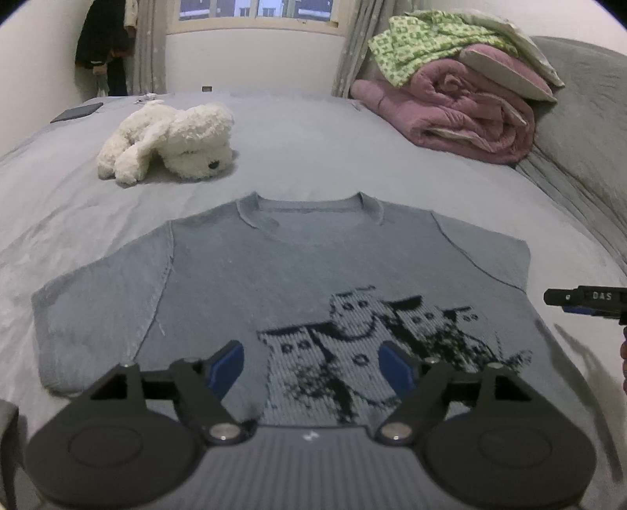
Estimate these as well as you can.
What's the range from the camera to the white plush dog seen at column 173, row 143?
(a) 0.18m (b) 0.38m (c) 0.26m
(b) 0.38m
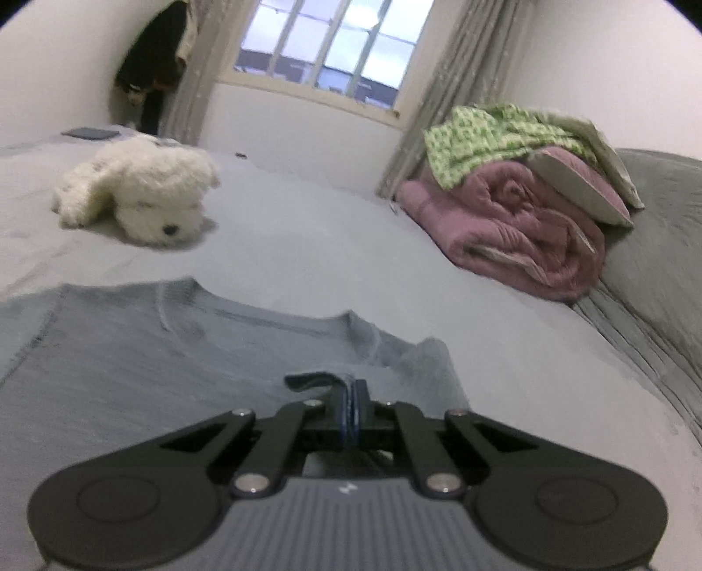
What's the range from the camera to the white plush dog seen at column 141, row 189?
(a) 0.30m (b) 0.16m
(a) 0.30m
